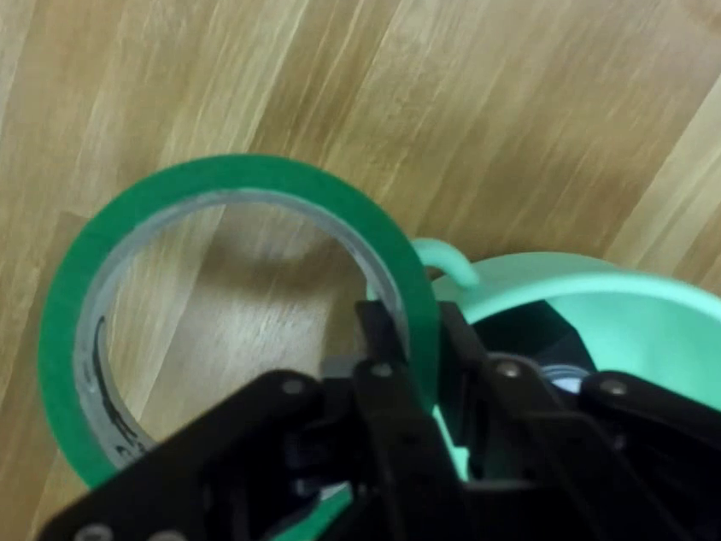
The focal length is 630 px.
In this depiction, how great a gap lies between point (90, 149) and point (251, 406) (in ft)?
0.481

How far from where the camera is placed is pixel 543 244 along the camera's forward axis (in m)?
0.247

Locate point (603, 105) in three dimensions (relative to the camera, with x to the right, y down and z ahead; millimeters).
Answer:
(85, -58, 230)

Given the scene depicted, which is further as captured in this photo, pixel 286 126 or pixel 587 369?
pixel 286 126

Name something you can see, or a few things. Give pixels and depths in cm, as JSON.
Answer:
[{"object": "bowl", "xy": [682, 360], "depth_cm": 25.1}]

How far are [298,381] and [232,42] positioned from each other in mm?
137

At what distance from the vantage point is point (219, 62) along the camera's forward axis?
211mm

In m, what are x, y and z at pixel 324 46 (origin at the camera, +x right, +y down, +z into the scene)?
(-0.013, -0.076, 0.213)

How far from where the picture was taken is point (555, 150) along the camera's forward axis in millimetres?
234

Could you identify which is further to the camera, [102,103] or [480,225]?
[480,225]

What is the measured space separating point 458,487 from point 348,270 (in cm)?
15.8

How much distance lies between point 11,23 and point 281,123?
9.6cm

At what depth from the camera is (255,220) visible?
0.232m

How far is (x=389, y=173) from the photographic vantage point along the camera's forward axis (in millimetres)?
231

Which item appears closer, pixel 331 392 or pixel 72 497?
pixel 331 392

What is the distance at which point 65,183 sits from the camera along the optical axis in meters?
0.219

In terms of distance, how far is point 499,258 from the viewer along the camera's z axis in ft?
0.773

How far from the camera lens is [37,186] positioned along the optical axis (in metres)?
0.218
